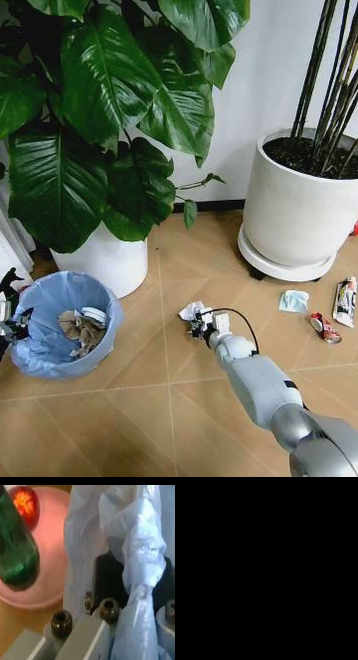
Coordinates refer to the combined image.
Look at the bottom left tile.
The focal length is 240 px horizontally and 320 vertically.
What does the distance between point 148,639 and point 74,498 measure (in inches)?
3.34

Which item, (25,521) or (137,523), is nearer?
(137,523)

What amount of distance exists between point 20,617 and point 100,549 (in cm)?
33.4

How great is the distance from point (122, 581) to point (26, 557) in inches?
12.90

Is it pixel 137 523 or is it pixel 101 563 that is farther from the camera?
pixel 101 563

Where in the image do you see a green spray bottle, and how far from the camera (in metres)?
(7, 533), 0.374 metres

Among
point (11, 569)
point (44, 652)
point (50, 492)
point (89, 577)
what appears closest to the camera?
point (44, 652)

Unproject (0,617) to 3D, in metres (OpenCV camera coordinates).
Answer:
(-0.153, 0.058, 0.440)

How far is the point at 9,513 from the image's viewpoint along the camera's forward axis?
1.191 ft

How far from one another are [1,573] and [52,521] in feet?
0.461

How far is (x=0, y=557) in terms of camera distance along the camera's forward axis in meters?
0.398

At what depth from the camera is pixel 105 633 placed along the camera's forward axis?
8.7cm

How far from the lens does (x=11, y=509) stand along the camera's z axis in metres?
0.362

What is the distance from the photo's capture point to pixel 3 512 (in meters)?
0.354

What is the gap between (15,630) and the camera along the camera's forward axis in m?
0.430

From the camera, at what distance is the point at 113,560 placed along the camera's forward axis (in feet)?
0.407

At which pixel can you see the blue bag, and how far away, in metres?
(134,614), 0.086 metres

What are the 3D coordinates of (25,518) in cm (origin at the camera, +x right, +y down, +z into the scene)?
(-11.3, -7.5, 44.3)

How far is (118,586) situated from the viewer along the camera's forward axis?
113 mm
